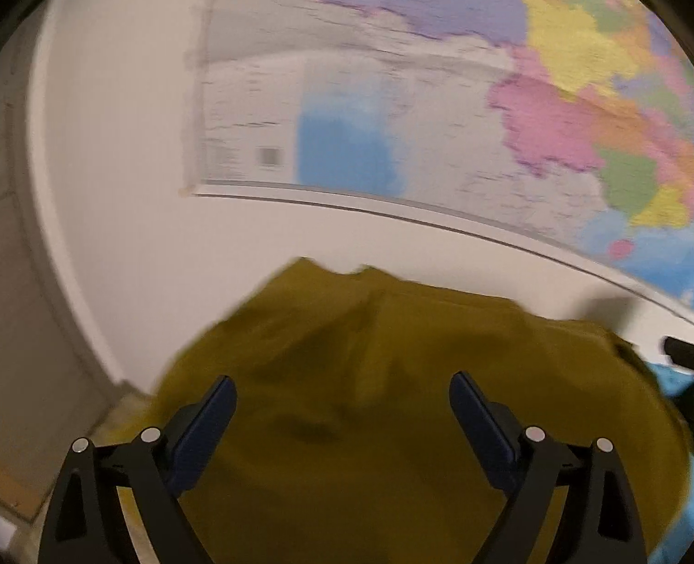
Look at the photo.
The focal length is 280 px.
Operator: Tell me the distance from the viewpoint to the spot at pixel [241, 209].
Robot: 31.3cm.
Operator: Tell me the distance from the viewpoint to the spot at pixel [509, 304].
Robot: 24.4cm.
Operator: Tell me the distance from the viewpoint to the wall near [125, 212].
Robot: 38.0cm.
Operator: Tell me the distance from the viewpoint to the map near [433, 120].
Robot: 21.0cm.
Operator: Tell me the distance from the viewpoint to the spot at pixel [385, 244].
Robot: 28.8cm.
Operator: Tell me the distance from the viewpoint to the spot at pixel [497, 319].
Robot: 21.0cm.
